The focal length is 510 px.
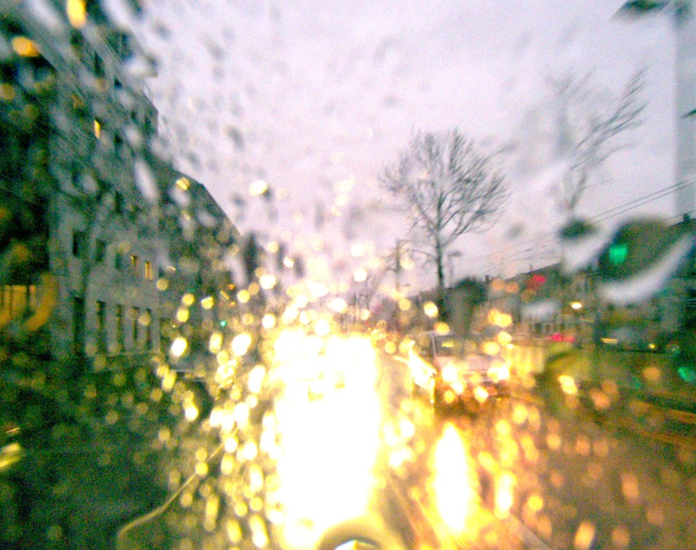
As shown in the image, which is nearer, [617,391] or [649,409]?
[649,409]

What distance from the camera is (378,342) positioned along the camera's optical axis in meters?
63.3

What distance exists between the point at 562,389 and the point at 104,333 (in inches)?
1011

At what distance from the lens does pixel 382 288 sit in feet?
209

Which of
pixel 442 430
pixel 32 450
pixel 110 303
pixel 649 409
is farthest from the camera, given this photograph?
pixel 110 303

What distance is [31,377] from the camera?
14.9 metres

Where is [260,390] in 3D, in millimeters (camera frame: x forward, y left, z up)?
(15288, 2707, -3544)

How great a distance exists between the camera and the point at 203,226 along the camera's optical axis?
25621 mm

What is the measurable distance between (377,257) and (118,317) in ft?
52.4

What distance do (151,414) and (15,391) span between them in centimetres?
407

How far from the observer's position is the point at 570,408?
9.52 m

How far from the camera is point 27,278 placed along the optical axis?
25081mm

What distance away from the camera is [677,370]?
25.6 feet

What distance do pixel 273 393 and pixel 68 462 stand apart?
8917 millimetres

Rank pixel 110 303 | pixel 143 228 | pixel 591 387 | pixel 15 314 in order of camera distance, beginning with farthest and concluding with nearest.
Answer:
pixel 143 228 → pixel 110 303 → pixel 15 314 → pixel 591 387

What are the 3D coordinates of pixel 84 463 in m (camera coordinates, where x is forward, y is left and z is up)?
(6.30, 3.48, -2.47)

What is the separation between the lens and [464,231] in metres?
25.4

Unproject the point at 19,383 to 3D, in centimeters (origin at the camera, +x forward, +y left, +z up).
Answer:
(1308, 887, -292)

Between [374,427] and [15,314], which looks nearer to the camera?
[374,427]

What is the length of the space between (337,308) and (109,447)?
10.1 metres

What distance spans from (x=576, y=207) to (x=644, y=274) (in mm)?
57706

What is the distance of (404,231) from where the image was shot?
27.5 m

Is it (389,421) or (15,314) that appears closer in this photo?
(389,421)
